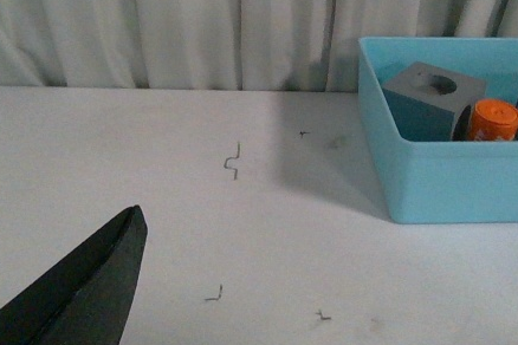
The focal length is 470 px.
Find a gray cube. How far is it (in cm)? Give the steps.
Location: (431, 98)
Edges: (383, 91), (468, 116)
Span in the image = √((468 - 383)² + (116 - 91)²) = 89 px
True span ≈ 9.2 cm
Depth = focal length · true span / span in the image = 470 · 9.2 / 89 = 48.6 cm
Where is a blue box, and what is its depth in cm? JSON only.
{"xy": [435, 182], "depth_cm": 42.8}
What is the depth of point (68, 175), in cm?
52.3
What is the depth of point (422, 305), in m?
0.387
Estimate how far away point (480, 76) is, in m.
0.627
